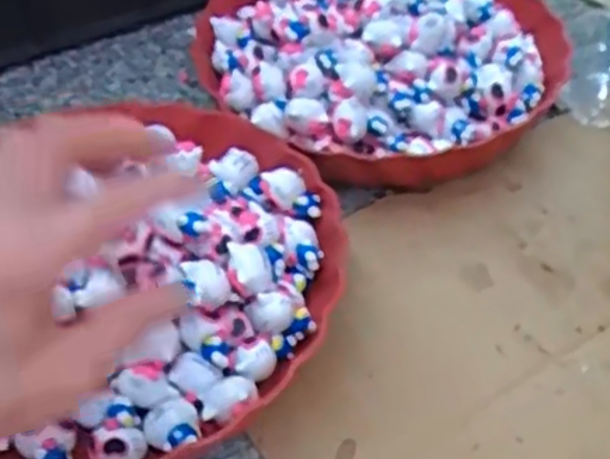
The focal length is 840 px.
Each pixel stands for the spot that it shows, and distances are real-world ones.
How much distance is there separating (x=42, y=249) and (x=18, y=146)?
5.1 centimetres

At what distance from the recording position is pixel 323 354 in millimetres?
437

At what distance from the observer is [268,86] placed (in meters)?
0.543

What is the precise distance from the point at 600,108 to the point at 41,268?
1.373 feet

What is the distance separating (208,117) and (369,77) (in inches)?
3.95

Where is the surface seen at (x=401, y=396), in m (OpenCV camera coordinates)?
(0.050, 0.086, 0.421)

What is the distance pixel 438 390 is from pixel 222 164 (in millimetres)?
181

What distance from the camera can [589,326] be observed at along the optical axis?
454mm

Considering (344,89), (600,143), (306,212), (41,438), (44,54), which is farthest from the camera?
(44,54)

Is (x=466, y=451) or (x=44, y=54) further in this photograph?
(x=44, y=54)

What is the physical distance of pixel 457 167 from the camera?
500mm

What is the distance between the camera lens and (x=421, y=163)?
49.2 cm

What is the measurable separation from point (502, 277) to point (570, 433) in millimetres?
107

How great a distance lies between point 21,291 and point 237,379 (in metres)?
0.138

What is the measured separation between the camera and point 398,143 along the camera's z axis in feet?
1.665

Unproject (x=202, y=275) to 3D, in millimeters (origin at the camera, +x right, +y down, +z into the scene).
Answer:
(-50, 23, 417)

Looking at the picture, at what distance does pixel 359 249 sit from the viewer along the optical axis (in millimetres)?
492

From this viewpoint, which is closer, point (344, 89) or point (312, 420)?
point (312, 420)

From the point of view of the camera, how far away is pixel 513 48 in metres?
0.558

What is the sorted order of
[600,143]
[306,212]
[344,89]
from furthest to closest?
[600,143]
[344,89]
[306,212]

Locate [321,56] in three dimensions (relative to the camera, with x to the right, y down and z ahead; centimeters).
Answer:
(1.1, -10.9, 54.0)

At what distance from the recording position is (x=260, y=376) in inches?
16.18
